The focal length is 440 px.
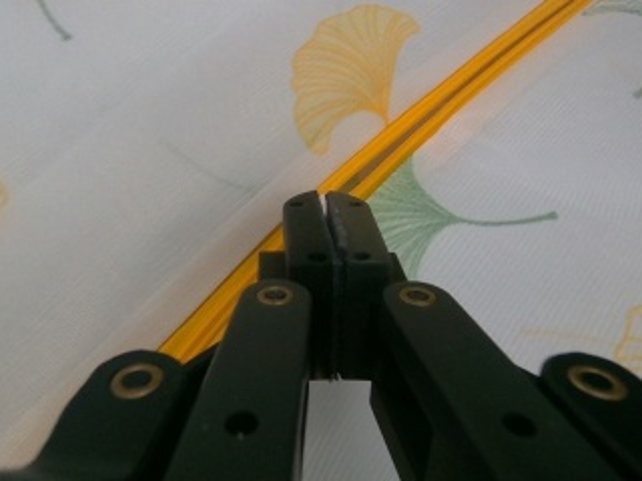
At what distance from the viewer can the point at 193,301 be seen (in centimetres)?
11.2

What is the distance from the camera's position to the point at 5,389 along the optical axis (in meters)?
0.097

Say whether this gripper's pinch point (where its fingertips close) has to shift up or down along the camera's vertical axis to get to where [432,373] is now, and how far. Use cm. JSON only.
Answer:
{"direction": "down", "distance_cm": 2.1}

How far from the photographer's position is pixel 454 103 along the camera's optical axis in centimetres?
15.1

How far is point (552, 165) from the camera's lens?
0.484 ft

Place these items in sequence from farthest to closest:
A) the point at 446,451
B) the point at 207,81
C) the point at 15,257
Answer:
the point at 207,81, the point at 15,257, the point at 446,451

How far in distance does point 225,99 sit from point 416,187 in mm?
65

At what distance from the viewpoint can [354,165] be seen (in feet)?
0.443

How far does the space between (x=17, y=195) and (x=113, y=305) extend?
4.2 cm

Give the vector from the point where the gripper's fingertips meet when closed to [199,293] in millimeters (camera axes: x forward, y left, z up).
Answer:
(5, 30, -19)

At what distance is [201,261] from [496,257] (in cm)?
8.5

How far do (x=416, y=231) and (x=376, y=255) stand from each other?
0.186 feet

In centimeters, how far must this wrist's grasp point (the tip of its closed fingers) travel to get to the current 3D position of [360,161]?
3.7

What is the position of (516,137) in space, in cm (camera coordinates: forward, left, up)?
(14.9, -6.5, 3.5)

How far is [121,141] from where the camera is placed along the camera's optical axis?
0.124 metres

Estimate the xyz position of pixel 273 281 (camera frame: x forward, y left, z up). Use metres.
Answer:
(0.072, 0.008, -0.007)

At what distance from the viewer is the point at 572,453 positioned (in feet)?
0.149

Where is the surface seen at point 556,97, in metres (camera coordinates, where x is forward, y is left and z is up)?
(0.159, -0.083, 0.051)

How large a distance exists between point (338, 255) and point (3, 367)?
0.282 feet

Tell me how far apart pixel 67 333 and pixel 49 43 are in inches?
3.62

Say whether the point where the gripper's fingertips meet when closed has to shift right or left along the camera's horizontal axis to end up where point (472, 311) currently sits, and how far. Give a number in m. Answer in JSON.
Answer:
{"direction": "right", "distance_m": 0.044}

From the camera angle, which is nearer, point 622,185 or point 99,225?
point 99,225

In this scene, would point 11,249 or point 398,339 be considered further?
point 11,249

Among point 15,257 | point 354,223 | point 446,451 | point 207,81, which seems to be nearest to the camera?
point 446,451

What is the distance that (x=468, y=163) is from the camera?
142 mm

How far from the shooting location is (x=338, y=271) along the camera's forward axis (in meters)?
0.075

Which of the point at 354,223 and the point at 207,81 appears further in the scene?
the point at 207,81
